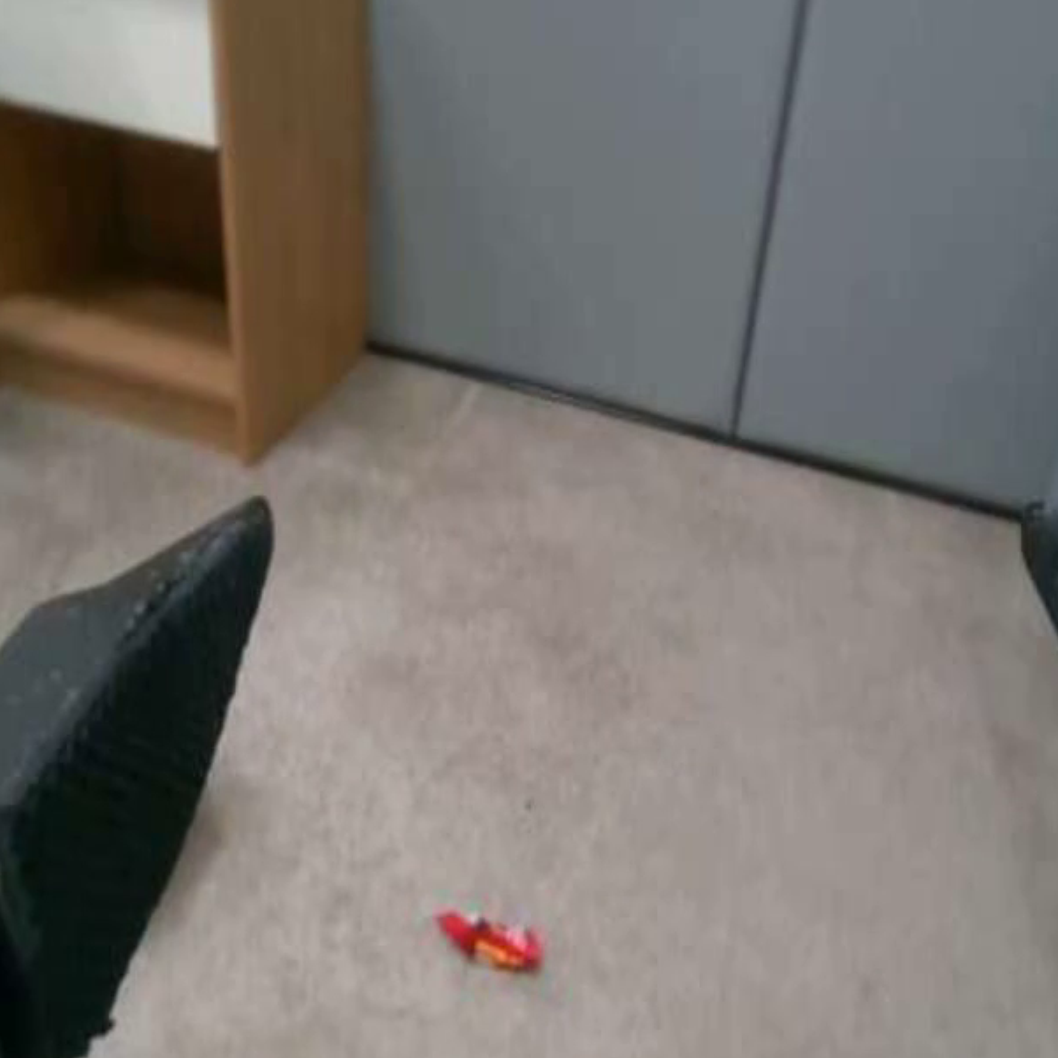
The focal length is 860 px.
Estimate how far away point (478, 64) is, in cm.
111.8
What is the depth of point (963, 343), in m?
1.11
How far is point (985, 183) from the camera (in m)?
1.03
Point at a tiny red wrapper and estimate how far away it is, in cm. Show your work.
Location: (489, 941)
Endpoints: (440, 929), (544, 956)
Size in the image = sqrt((544 - 440)**2 + (956 - 929)**2) = 107 px
Real size ~ 7.5 cm
Distance = focal length * real size / size in the image = 860 * 7.5 / 107 = 60.3 cm
